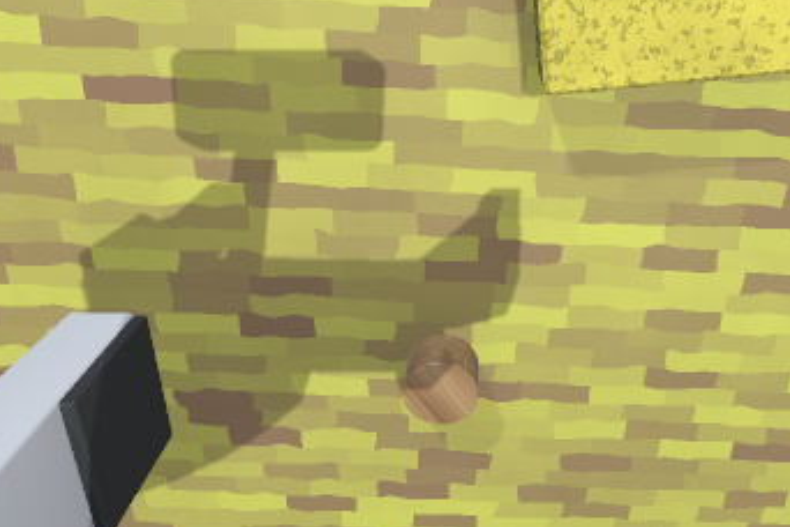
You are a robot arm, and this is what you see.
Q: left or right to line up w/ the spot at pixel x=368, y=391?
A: left
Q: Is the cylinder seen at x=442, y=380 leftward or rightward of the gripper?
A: left
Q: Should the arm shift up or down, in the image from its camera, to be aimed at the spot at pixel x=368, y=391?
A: down
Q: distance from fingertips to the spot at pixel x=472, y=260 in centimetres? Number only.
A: 22
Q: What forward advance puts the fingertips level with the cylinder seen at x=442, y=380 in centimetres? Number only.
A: 18
